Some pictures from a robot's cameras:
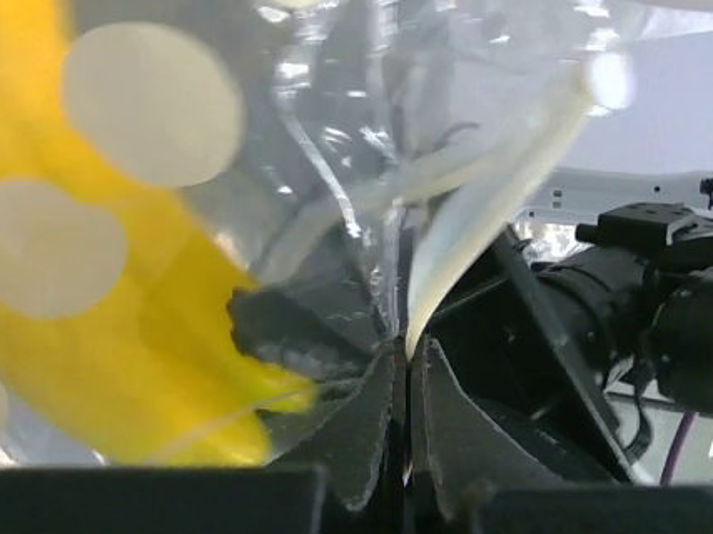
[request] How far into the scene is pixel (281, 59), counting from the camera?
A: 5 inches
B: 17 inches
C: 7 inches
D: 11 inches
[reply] D
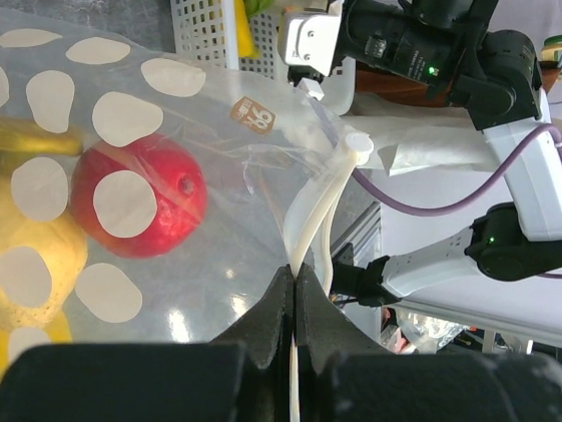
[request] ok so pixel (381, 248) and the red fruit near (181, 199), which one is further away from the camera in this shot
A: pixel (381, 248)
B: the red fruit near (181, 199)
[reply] A
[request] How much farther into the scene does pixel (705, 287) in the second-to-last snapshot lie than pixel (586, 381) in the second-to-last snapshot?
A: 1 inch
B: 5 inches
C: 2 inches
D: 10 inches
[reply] C
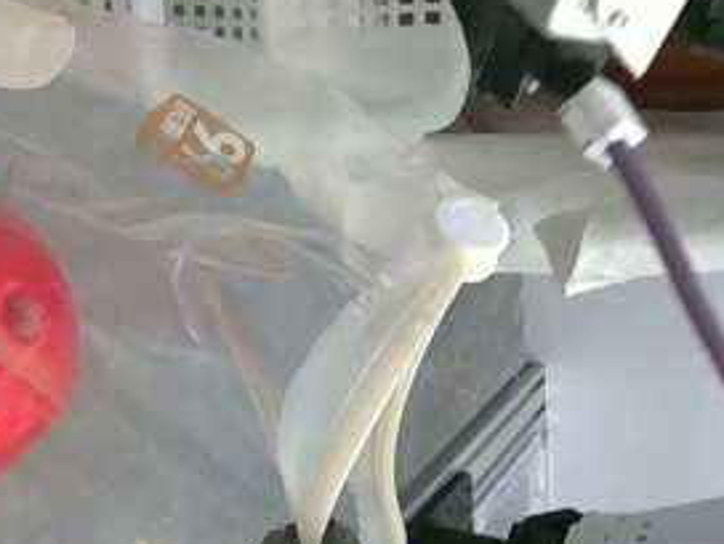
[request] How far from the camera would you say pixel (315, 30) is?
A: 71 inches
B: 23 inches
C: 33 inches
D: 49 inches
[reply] B
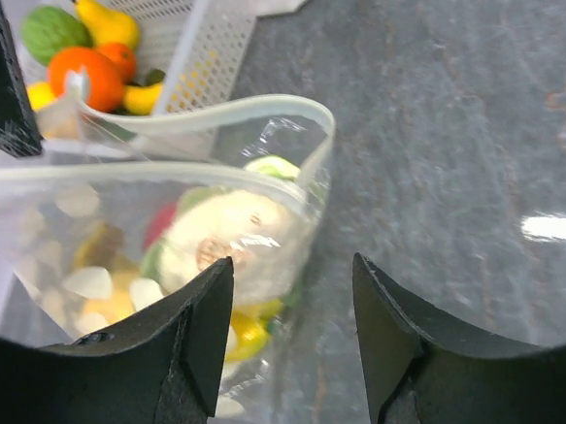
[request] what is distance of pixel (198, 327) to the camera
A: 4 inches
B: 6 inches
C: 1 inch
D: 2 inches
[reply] A
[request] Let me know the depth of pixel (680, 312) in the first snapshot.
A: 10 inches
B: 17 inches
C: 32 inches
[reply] A
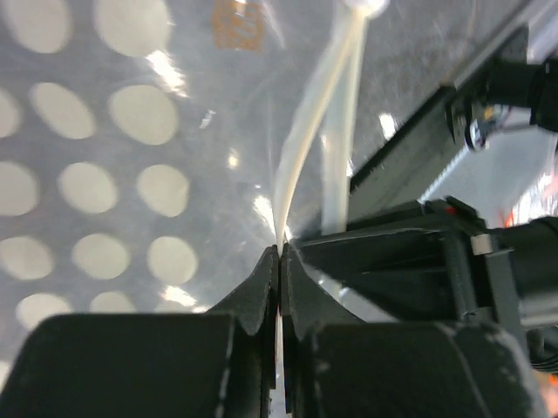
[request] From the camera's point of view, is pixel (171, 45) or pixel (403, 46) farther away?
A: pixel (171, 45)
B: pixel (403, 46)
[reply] B
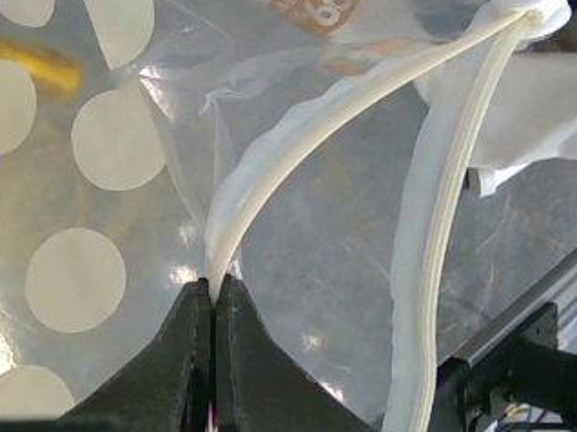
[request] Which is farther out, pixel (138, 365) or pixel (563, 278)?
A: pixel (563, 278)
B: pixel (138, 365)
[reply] A
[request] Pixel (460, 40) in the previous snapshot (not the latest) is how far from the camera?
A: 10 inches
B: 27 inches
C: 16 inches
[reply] C
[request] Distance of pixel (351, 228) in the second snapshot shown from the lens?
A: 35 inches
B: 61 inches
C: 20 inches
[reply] A
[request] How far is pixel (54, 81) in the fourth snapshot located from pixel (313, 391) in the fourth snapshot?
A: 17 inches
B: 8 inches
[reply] A
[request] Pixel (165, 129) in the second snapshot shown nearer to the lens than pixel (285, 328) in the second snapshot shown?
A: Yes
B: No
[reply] B
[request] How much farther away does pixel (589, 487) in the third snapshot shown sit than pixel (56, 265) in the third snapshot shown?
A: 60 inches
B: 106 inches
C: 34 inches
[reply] C
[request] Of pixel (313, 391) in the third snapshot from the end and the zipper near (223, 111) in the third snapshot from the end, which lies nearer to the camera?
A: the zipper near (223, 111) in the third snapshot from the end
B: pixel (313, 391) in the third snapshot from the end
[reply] A
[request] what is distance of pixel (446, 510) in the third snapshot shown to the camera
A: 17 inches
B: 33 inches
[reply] B
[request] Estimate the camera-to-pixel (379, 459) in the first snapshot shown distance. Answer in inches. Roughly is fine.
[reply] 3 inches
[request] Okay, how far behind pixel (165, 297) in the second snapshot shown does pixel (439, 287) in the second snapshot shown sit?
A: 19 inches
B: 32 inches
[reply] B
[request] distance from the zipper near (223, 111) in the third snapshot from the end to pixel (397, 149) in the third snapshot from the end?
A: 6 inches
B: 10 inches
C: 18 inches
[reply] A
